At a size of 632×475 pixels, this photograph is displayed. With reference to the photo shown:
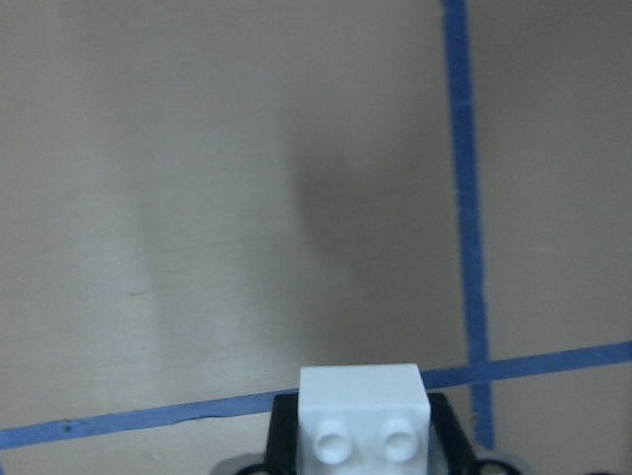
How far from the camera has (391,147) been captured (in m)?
0.241

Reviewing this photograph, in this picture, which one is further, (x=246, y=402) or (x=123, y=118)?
(x=246, y=402)

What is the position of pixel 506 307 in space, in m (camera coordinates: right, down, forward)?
(0.087, 0.032, 0.255)

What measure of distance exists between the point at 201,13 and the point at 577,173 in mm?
173

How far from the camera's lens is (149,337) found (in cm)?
26.3

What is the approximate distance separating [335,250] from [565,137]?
0.360 feet

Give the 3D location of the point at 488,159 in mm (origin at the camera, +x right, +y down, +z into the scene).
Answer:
(75, -34, 241)

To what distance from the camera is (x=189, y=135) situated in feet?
0.790

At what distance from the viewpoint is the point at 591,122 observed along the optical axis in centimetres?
23.5

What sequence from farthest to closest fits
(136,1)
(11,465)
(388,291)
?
1. (11,465)
2. (388,291)
3. (136,1)

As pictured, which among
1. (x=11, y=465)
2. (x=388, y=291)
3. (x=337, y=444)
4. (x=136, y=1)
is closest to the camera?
(x=337, y=444)

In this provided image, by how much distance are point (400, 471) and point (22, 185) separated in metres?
0.202

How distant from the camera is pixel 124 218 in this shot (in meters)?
0.250

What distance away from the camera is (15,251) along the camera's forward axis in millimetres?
254

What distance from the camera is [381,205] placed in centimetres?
24.7

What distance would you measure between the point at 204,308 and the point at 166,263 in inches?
1.07

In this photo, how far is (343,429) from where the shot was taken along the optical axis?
0.459ft

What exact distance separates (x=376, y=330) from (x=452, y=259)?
1.89 inches

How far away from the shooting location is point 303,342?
262mm

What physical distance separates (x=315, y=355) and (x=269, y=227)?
6.5 cm

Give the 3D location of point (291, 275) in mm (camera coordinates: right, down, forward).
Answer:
(-11, 18, 255)
